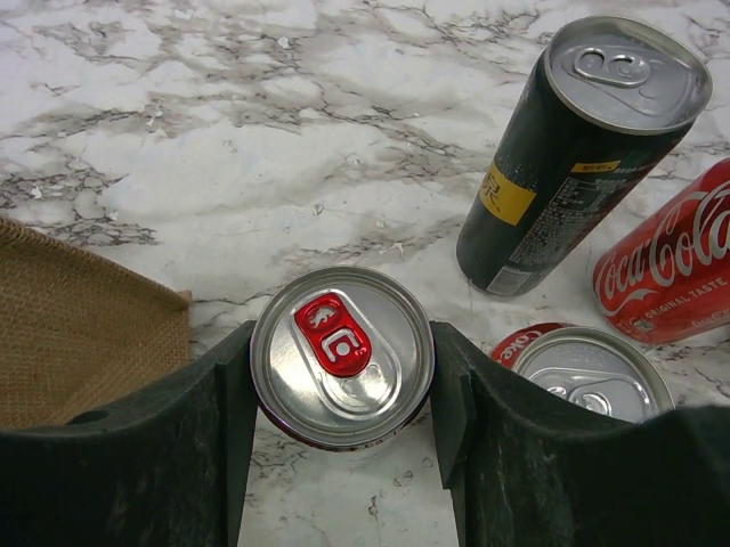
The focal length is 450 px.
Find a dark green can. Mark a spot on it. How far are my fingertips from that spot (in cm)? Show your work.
Where the fingertips would meet: pixel (346, 330), depth: about 14.9 cm
Dark green can: pixel (614, 94), depth: about 14.6 cm
Forward = object depth - fingertip depth = 14.6 - 14.9 = -0.3 cm
Right of the fingertips: about 8.8 cm
Down from the fingertips: about -7.8 cm
Distance = sqrt(forward^2 + right^2 + down^2) = sqrt((-0.3)^2 + 8.8^2 + (-7.8)^2) = 11.8 cm
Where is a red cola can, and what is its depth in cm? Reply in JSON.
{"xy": [663, 279], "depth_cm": 21.3}
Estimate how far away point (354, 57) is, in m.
0.344
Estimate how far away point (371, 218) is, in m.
0.292
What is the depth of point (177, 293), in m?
0.261
